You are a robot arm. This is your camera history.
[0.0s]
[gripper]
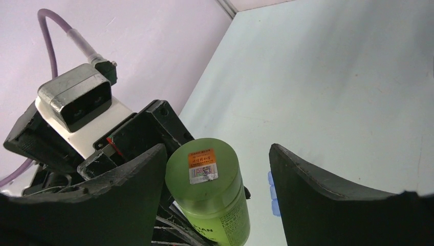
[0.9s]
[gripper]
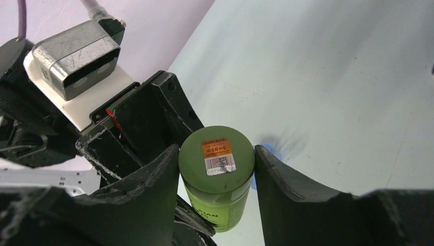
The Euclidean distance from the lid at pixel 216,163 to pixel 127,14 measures six hundred seventy-six millimetres.
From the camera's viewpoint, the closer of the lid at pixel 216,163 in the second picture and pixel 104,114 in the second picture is the lid at pixel 216,163 in the second picture.
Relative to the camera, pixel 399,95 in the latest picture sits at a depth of three hundred sixty millimetres.
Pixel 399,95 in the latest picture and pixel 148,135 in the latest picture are four hundred one millimetres apart.
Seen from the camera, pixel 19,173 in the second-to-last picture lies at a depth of two hundred ninety-six millimetres.
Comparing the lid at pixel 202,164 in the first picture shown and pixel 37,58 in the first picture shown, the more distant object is pixel 37,58 in the first picture shown.
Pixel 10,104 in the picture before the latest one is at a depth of five hundred fifty-two millimetres.
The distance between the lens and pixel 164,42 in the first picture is seven hundred fifty-six millimetres.
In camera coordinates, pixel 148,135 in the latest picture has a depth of one hundred ninety-seven millimetres.
